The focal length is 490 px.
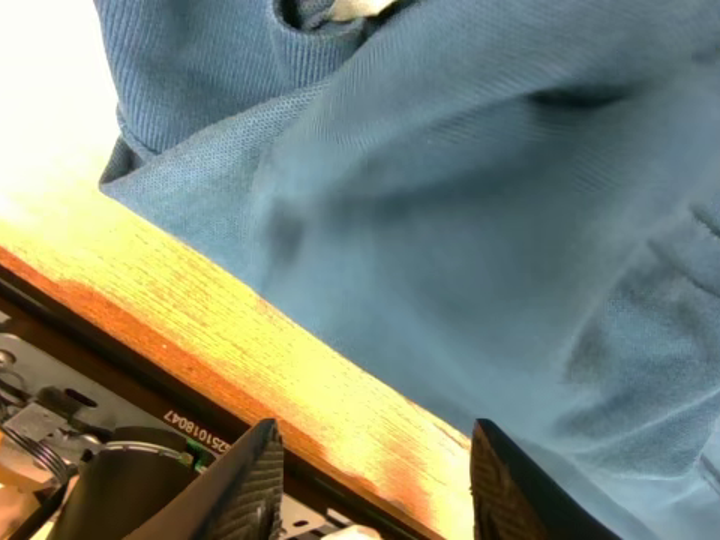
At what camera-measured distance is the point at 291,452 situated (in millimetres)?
291

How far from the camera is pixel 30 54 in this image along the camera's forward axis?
15.9 cm

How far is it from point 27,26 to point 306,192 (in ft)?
0.335

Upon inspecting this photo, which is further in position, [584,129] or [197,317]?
[197,317]

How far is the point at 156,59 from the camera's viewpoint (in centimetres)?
13.6

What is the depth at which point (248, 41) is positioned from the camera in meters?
0.138

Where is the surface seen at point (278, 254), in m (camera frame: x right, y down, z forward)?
(-0.029, -0.006, 0.173)

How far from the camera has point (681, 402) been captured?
0.181 m

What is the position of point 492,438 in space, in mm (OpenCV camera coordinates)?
(22, 29, 81)

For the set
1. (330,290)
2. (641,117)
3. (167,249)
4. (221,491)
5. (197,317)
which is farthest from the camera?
(197,317)

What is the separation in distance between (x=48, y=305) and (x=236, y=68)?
0.150 meters

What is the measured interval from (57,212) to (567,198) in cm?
18.9

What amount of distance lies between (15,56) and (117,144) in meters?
0.041

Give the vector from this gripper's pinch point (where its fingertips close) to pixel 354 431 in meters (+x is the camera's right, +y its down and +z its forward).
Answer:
(-0.006, 0.057, 0.180)

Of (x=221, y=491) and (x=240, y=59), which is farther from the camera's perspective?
(x=240, y=59)

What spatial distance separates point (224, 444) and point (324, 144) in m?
0.181

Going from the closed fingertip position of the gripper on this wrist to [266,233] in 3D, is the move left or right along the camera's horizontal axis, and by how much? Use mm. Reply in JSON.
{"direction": "left", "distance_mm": 35}

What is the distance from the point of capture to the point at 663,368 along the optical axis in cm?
17.9

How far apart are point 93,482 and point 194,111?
190 mm

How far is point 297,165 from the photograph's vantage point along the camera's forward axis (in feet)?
0.462

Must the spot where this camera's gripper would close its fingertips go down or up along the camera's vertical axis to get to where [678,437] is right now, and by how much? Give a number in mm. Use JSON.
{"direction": "down", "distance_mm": 34}

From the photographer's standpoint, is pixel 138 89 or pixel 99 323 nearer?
pixel 138 89

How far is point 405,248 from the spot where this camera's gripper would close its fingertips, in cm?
8.3

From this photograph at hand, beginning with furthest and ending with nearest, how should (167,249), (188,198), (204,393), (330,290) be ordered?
(204,393) → (167,249) → (330,290) → (188,198)

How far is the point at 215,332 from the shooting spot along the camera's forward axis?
0.233 m

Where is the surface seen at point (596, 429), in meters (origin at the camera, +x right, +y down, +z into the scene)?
(0.096, 0.065, 0.192)

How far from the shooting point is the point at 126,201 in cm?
15.9
